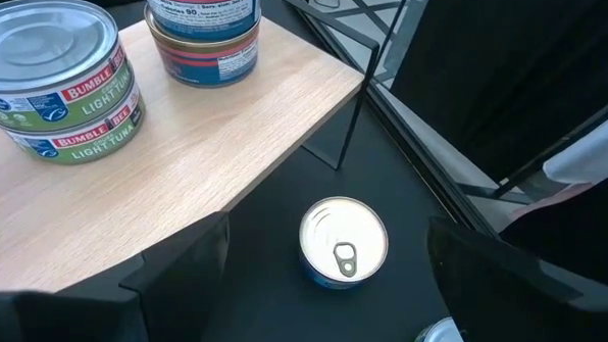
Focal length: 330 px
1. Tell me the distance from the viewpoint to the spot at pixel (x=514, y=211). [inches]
About 50.2in from the camera.
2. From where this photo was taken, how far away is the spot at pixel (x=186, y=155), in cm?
22.3cm, roughly.
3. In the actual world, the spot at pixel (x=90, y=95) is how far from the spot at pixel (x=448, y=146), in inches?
Just about 62.3in.
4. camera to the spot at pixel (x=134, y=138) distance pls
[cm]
The spot at pixel (x=134, y=138) sits about 22.5cm away.
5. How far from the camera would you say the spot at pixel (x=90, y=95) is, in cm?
17.9cm from the camera.
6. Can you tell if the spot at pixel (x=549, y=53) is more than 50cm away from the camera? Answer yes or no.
Yes
